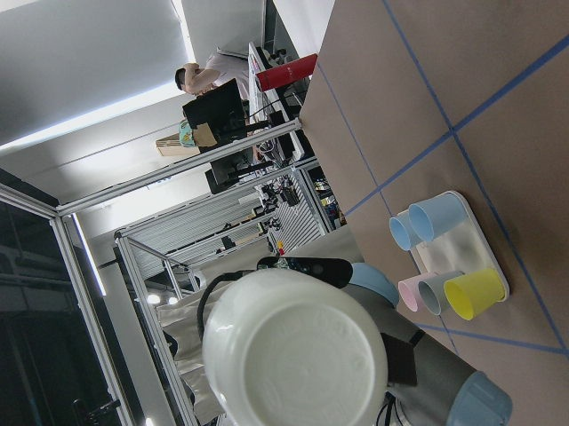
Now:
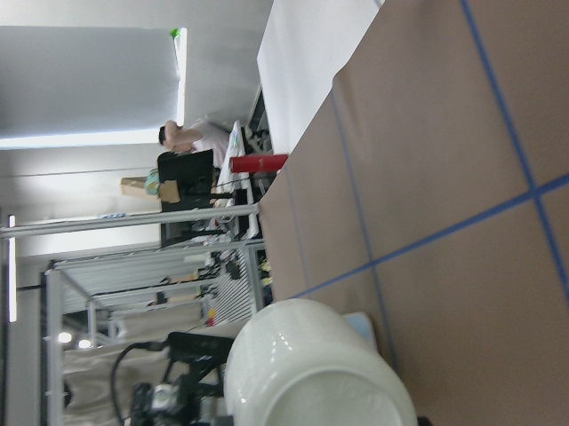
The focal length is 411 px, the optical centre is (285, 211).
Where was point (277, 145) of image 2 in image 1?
[301, 48]
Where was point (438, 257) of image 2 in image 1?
[546, 88]
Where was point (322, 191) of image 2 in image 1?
[370, 71]
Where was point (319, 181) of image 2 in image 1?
[364, 60]
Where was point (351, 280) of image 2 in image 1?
[429, 158]
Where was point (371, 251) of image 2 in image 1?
[447, 117]
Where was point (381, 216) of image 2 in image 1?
[455, 69]
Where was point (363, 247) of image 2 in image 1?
[436, 115]
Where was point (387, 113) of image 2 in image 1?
out of view
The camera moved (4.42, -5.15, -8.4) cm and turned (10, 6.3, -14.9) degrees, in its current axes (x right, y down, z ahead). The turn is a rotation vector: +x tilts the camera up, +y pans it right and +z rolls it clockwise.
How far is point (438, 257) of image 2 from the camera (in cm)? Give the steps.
Same point in image 1: (546, 88)
Lens distortion: small
Without the rotation = (546, 88) rotated by (-10, -6.3, 14.9) degrees = (494, 226)
Shift in x = 494 - 438 = 56 px
Pixels from centre = 494 - 285 = 209 px
Depth = (focal length * move right - pixels from centre * move ahead) / shift = (411 * 4.42 - 209 * (-8.4)) / 56 = (1816.62 - (-1755.6)) / 56 = 3572.22 / 56 = 63.8 cm
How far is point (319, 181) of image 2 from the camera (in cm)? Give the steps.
Same point in image 1: (364, 60)
Lens distortion: small
Without the rotation = (364, 60) rotated by (-10, -6.3, 14.9) degrees = (341, 156)
Shift in y = 156 - 181 = -25 px
Pixels from centre = 156 - 211 = -55 px
Depth = (focal length * move down - pixels from centre * move ahead) / shift = (411 * (-5.15) - (-55) * (-8.4)) / (-25) = (-2116.65 - 462) / (-25) = -2578.65 / (-25) = 103.1 cm
